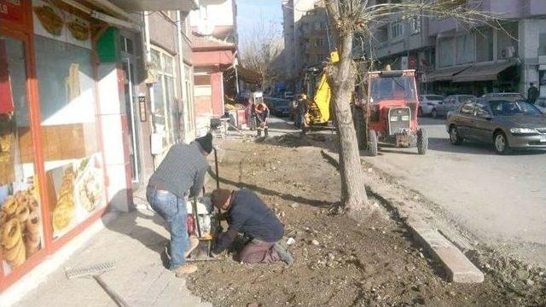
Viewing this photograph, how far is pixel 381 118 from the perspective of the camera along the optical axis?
15.7m

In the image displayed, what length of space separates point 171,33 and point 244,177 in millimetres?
5593

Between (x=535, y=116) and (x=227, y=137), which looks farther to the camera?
(x=227, y=137)

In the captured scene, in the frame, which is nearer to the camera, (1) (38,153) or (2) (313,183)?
(1) (38,153)

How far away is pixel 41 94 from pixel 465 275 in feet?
15.6

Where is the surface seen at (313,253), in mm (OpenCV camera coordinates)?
(445, 1101, 5914)

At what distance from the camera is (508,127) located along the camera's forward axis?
549 inches

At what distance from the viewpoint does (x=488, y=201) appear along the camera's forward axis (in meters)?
8.62

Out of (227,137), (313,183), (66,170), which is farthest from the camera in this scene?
(227,137)

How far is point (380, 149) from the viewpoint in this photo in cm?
1642

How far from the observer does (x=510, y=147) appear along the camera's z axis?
1398cm

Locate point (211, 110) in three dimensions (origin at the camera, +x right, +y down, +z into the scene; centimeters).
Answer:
(-300, -209, 2612)

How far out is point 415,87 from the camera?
16031mm

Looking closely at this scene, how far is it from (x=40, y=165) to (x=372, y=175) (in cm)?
753

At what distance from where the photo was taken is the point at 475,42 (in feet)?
123

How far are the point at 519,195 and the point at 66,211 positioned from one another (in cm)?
706

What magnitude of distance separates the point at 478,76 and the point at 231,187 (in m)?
28.3

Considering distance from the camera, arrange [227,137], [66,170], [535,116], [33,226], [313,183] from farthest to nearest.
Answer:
[227,137] > [535,116] > [313,183] > [66,170] > [33,226]

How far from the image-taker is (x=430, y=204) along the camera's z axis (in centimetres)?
855

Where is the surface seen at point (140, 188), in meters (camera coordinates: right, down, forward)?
(-2.41, 0.63, 9.77)

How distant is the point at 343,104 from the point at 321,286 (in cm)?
320

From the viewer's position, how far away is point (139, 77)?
1023cm
